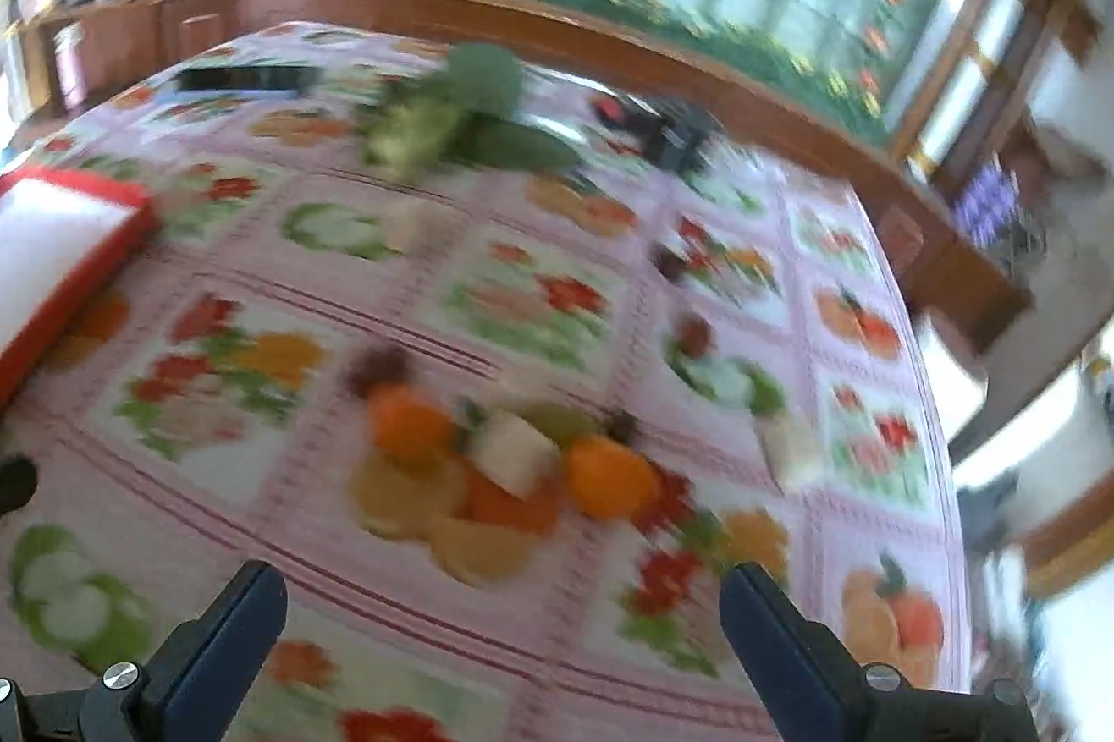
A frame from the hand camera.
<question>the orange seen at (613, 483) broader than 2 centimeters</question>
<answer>yes</answer>
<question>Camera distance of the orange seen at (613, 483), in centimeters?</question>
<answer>20 centimeters</answer>
